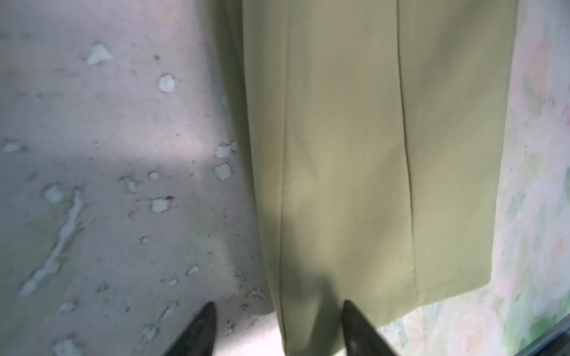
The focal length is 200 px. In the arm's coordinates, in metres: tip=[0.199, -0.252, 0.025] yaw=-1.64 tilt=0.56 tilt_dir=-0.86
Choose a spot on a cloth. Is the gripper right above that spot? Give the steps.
Cloth: pixel (370, 154)
Where the gripper would land: (278, 298)
Gap right in the image ≈ 0.051 m
Gap up in the image ≈ 0.065 m
Image right, in the arm's axes = (cos(yaw), sin(yaw)) = (cos(-1.64), sin(-1.64)) = (-0.069, -0.998)
Image up, in the arm's axes = (-sin(yaw), cos(yaw)) = (0.998, -0.069)
Move = gap right × image right + gap up × image up = 0.051 × (-0.069, -0.998) + 0.065 × (0.998, -0.069) = (0.061, -0.055) m
Goal = tip + move = (0.199, -0.252) + (0.061, -0.055) = (0.260, -0.307) m
Length of the move = √(0.061² + (-0.055)²) = 0.082 m
Lined up (within 0.02 m)? 0.082 ≥ 0.02, so no
